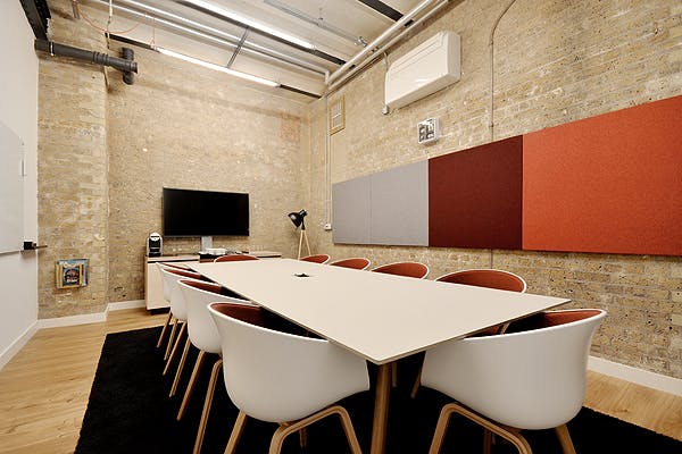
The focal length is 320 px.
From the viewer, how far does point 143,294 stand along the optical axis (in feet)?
15.7

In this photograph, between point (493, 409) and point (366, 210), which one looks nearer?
point (493, 409)

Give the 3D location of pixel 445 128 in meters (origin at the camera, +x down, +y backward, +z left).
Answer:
(-1.19, -3.83, -1.26)

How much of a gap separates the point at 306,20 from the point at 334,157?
2167 mm

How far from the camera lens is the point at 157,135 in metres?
4.91

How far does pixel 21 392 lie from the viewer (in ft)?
7.33

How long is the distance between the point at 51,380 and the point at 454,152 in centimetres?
425

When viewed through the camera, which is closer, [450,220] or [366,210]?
[450,220]

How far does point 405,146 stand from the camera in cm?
438

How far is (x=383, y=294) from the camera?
173 centimetres

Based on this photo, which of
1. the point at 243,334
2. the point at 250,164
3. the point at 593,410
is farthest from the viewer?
the point at 250,164

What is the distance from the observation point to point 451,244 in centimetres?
365

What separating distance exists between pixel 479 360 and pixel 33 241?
4.59 m

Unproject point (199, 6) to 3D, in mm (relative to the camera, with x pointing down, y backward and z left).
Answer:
(-2558, -3670, 1637)

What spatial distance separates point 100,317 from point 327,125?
455 cm

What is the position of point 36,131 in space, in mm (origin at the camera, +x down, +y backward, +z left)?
(-1098, -3627, 3476)

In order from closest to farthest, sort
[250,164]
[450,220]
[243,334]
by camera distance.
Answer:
[243,334] → [450,220] → [250,164]

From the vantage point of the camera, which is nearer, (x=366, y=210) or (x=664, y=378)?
(x=664, y=378)

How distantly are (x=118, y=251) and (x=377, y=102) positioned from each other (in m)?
4.43

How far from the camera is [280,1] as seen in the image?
3.90 metres

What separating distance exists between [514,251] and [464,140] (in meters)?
1.36

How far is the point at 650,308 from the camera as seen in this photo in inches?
90.5

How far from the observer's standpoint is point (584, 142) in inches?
102
